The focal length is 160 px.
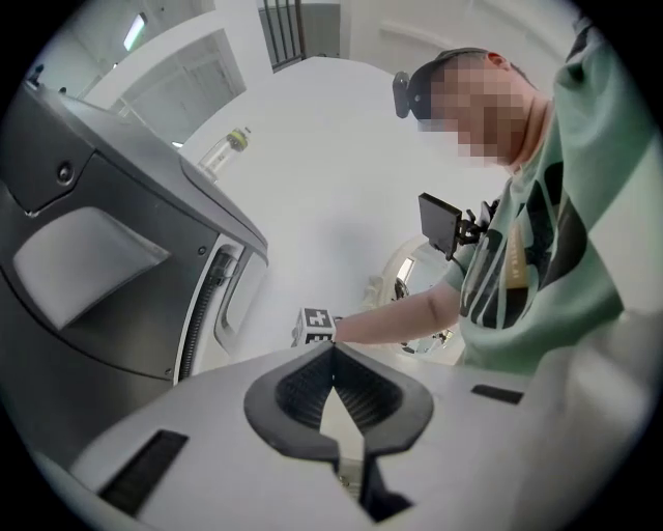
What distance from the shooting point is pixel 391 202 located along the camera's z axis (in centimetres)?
73.4

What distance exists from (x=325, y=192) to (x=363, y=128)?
2.060 ft

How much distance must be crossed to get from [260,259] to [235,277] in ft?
0.336

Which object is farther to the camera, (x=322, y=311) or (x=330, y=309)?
(x=330, y=309)

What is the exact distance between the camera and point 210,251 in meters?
0.204

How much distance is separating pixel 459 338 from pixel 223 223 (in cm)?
98.7

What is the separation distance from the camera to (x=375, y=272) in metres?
0.676

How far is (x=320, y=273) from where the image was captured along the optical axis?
0.685m

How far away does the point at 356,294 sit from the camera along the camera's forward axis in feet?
2.172

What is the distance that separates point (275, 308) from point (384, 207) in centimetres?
71.0

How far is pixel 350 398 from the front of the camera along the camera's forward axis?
84 mm

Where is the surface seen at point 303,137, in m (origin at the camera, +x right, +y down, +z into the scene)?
(-0.189, -0.832, 0.837)

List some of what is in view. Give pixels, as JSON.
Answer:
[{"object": "clear bottle", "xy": [223, 150]}]

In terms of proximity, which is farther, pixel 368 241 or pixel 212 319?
pixel 368 241

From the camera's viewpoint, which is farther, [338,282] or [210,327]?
[338,282]

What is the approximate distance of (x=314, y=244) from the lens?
709 mm

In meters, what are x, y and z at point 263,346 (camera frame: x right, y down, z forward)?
(-0.312, 0.370, 0.632)

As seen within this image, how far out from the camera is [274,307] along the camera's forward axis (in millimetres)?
667
